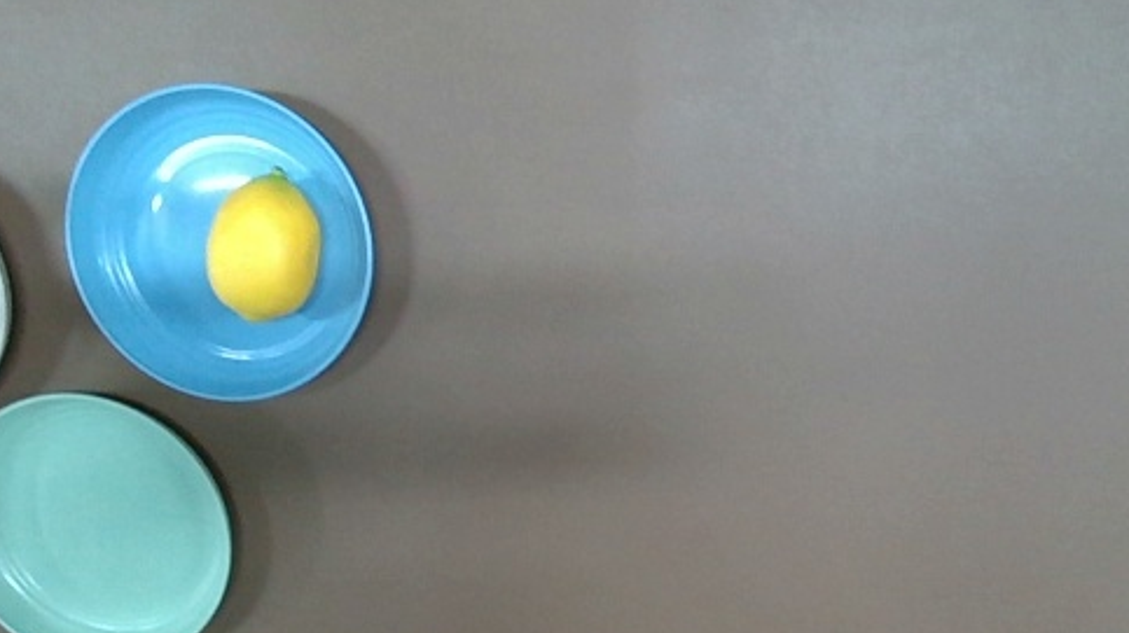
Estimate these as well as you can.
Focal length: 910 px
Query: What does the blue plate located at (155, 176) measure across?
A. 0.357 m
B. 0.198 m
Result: B
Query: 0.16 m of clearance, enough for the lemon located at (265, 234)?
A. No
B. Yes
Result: B
